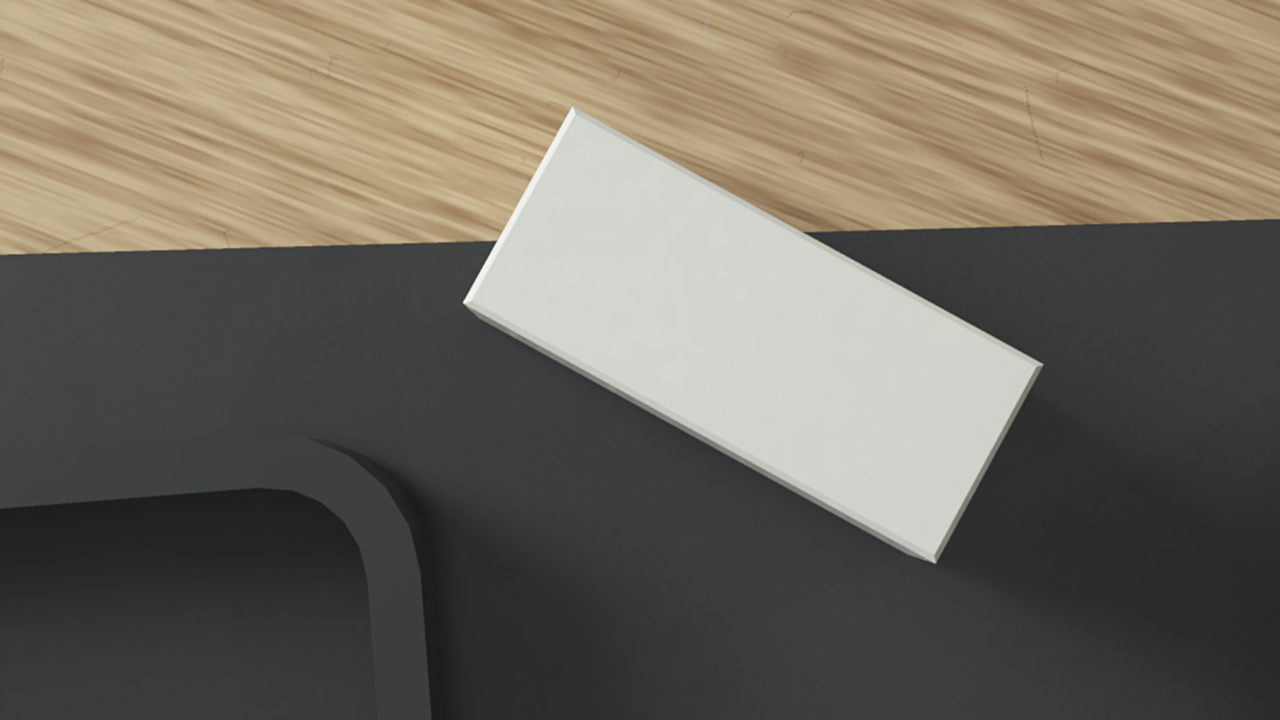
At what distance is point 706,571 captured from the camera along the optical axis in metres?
0.304

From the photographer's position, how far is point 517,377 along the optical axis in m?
0.305

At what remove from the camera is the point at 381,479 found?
290mm

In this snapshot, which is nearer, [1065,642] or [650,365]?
[650,365]

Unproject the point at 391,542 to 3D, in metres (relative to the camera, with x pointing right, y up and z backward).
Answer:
(-0.033, -0.024, -0.284)

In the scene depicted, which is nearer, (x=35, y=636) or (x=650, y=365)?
(x=650, y=365)

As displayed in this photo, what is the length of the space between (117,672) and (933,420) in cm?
11.9

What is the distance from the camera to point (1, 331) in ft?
1.001

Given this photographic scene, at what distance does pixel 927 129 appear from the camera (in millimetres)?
309

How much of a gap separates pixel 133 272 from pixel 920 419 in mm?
114

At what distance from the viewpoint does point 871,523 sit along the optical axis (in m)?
0.274

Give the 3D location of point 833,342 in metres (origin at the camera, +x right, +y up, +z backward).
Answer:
(0.025, 0.002, -0.275)

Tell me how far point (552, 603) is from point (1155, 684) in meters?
0.086

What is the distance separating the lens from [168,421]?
0.304m

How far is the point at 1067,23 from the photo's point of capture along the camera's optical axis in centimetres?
31.0

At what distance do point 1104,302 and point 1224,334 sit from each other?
0.69 inches

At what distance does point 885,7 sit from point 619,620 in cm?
9.6

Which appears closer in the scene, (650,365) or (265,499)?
(650,365)

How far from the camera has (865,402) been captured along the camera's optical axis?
275 mm

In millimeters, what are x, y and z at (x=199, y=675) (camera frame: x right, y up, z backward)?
(-62, -44, -300)

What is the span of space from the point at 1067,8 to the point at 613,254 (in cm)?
8.3
